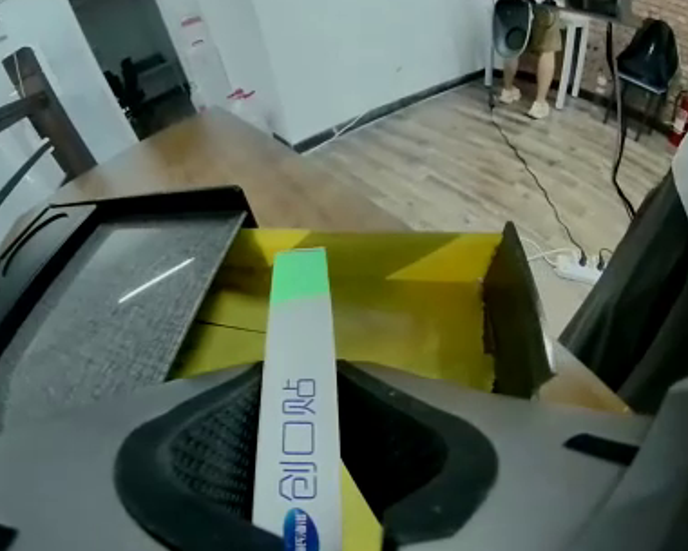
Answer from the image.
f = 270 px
> Please compute the straight-line distance between the slim white-and-green package located at (299,303) and pixel (535,252). (Unit: meters) Roughly is fine.
1.3 m.
> depth of the slim white-and-green package located at (299,303)
(Unit: meters) Roughly is fine.
0.1 m.
> How far from the camera would you say pixel (535,252) is, in meters? Roughly is fine.
1.1 m.
> From where this photo was taken, how far away is pixel (218,66), in meters? Roughly is fine.
2.2 m.
